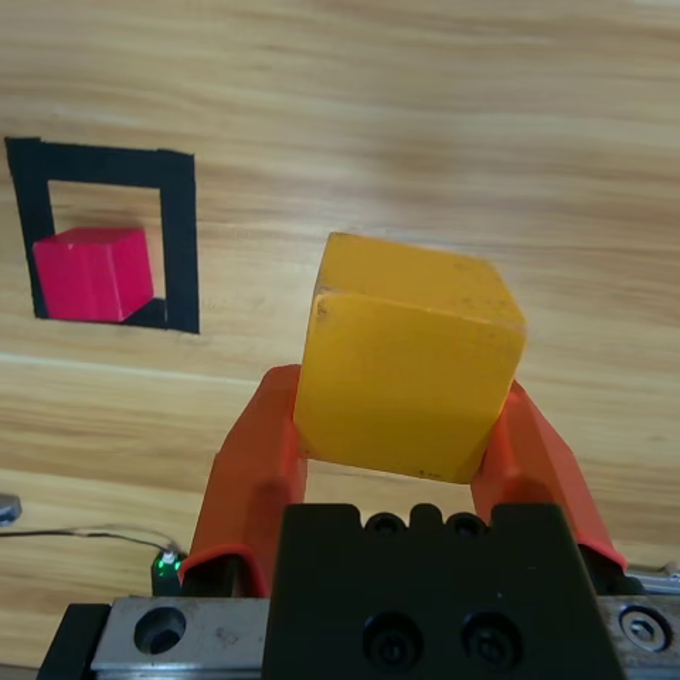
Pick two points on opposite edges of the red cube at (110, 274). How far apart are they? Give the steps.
Physical size ≈ 5.7 cm
Edges: (38, 274), (152, 274)
Size in pixels = 152 - 38 = 114 px
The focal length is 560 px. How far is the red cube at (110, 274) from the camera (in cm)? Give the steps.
Distance from the camera = focal length · physical size / size in pixels = 560 · 5.7 / 114 = 28.0 cm
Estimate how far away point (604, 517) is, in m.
0.365
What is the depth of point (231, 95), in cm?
27.4
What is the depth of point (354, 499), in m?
0.372
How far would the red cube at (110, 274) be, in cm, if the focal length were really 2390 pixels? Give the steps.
Distance from the camera = focal length · physical size / size in pixels = 2390 · 5.7 / 114 = 119.5 cm
